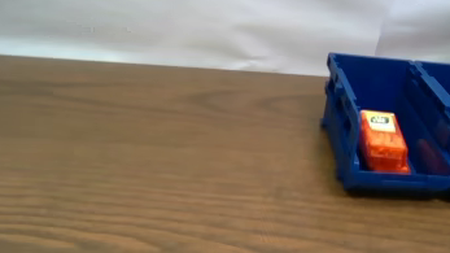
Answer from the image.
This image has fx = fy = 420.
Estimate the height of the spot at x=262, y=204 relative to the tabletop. Roughly 0.0 cm
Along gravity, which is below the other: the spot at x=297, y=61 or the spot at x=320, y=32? The spot at x=297, y=61
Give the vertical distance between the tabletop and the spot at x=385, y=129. Roughly 4.8 cm
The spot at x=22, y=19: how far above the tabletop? Roughly 5.2 cm
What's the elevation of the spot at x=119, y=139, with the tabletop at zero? Roughly 0.0 cm
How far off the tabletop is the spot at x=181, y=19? Roughly 6.9 cm
